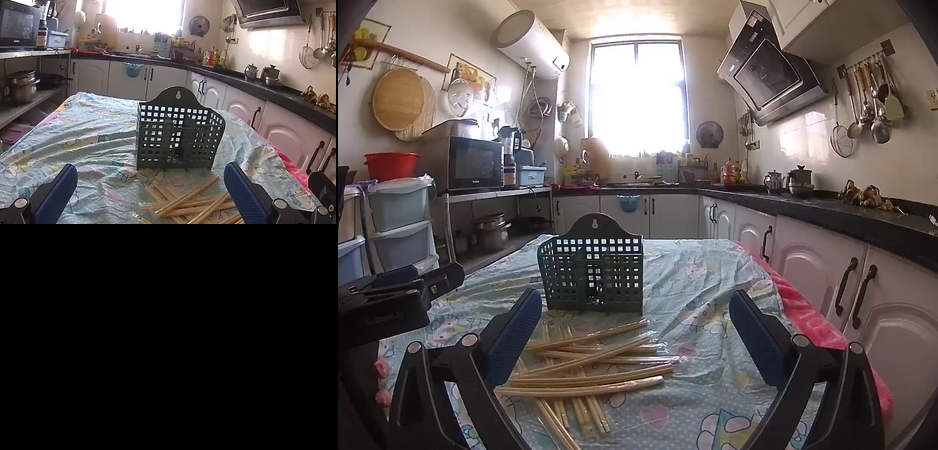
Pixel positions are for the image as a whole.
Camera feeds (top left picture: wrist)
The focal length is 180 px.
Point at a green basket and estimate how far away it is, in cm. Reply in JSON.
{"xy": [179, 132], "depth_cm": 35.2}
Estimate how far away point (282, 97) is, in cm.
56.4
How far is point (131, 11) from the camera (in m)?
2.127
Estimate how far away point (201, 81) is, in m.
1.465
